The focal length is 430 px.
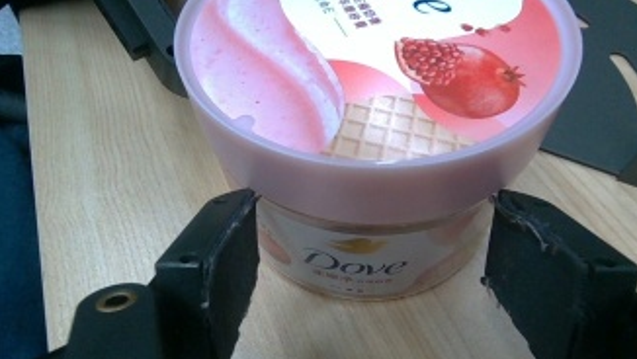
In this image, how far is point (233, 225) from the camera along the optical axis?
0.08m

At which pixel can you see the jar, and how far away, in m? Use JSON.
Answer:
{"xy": [378, 94], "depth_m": 0.079}

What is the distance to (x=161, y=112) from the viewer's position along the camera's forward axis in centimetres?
19.1

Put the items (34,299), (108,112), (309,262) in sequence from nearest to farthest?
(309,262) < (34,299) < (108,112)

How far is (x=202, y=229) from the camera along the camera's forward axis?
75 millimetres

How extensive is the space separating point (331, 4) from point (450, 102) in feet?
0.12

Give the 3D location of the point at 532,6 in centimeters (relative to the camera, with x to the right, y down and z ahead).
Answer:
(4.6, -3.7, 9.0)

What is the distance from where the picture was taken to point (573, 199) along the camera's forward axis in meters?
0.15

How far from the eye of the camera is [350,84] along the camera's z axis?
8.0cm

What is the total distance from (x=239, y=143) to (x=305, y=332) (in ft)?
0.25

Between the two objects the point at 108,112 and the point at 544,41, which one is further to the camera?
the point at 108,112

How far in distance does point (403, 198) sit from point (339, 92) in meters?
0.02

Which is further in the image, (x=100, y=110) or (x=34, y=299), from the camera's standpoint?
(x=100, y=110)

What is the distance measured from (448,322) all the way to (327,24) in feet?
0.31

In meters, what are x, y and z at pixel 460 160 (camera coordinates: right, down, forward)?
(0.023, -0.003, 0.069)

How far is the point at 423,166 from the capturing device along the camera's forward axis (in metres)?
0.07

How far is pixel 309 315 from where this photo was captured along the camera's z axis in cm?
13.3

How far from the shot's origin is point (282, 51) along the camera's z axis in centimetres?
8.7
